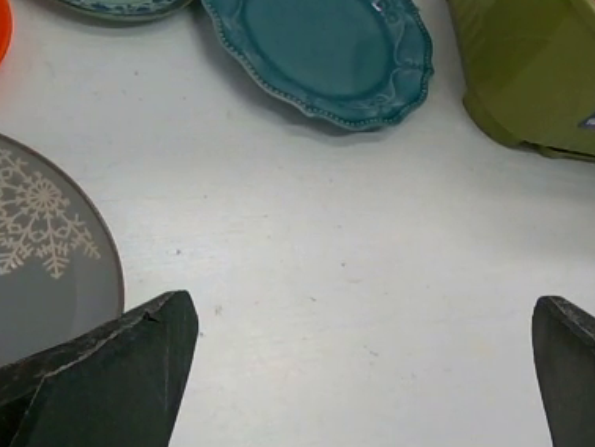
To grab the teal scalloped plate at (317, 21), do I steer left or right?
Left
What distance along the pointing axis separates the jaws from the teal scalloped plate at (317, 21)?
396 millimetres
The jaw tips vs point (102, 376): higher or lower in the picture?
Higher
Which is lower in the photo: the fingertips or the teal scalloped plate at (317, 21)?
The fingertips
